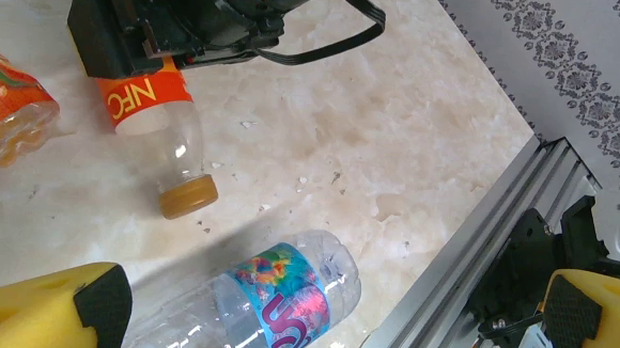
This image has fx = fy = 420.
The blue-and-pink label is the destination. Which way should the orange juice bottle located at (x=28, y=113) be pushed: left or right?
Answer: right
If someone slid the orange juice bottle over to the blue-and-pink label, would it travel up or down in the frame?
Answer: down
